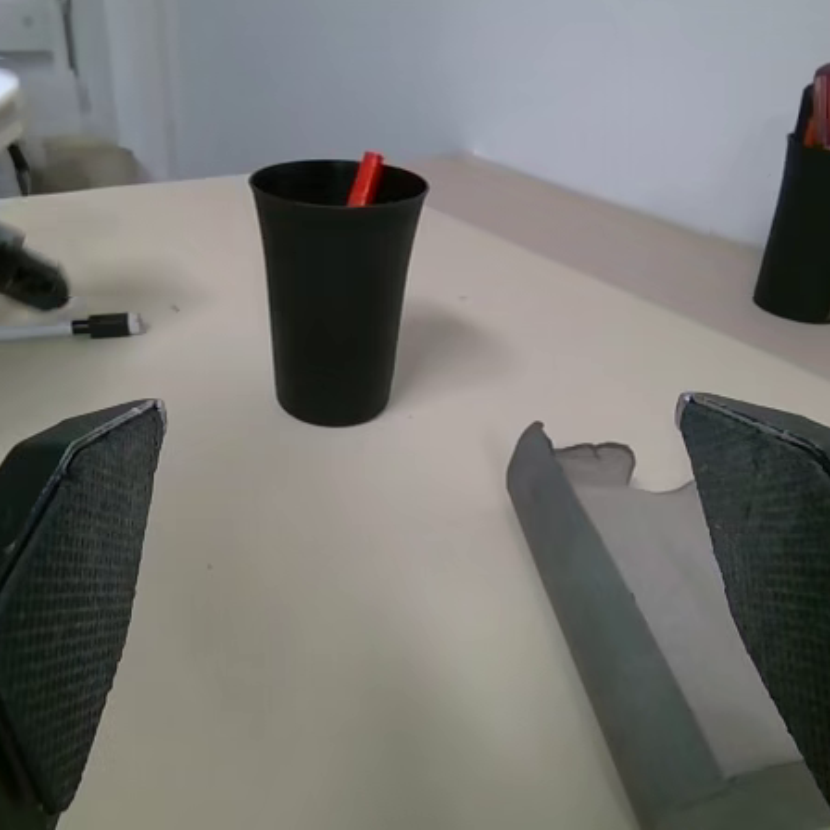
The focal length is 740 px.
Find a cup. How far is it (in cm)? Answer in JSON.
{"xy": [336, 367], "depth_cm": 32.8}
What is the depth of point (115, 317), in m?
0.415
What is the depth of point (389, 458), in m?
0.334
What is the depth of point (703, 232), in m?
0.654
